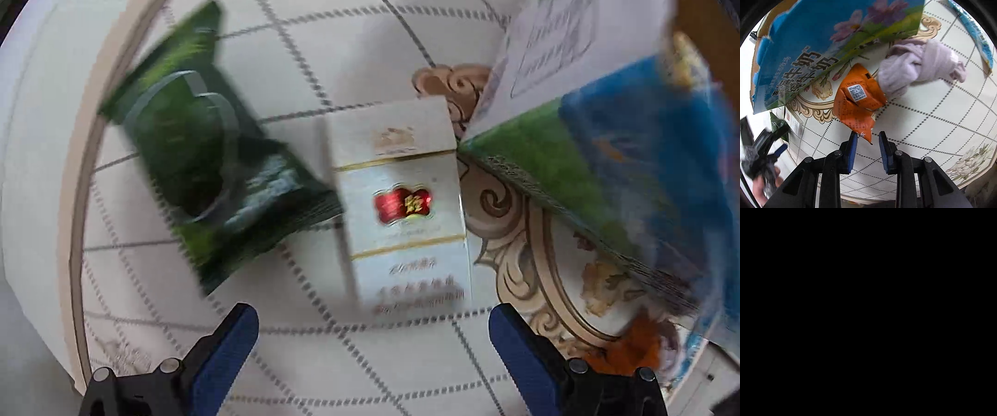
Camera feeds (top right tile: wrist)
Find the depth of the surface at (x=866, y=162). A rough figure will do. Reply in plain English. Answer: Estimated at 170 mm.
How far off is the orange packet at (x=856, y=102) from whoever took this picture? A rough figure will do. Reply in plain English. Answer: Maybe 97 mm.
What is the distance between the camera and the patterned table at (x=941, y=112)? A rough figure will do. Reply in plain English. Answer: Roughly 112 mm from the viewpoint.
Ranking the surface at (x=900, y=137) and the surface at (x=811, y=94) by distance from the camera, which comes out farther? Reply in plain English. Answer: The surface at (x=811, y=94) is deeper.
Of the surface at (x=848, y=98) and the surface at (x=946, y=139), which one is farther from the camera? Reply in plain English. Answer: The surface at (x=946, y=139) is further.
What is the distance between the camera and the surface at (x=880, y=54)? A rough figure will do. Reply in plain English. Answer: Depth: 116 mm.
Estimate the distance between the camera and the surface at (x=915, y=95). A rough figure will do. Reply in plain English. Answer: That's 119 mm.
